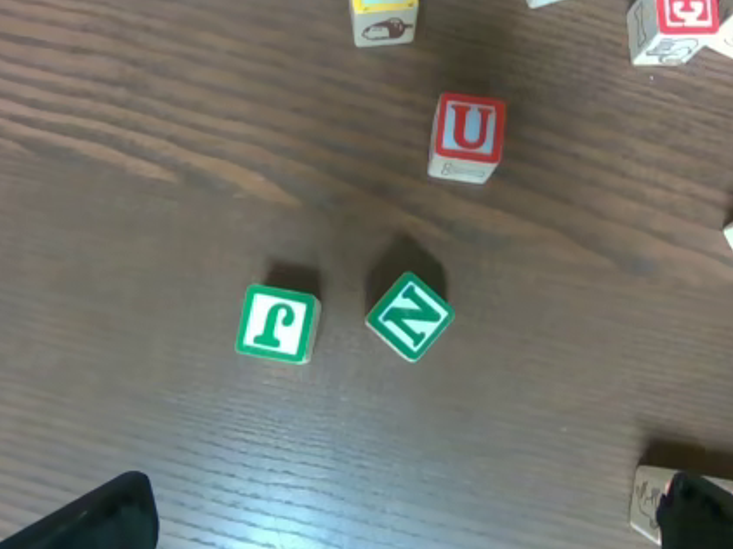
In a mirrored copy of this image, which would be further left, the block at x=471, y=117 or the cube at x=282, y=311?

the block

Which side of the cube at x=282, y=311 do I put my fingers on to slide it farther from the gripper, left or right, in the camera view?

right

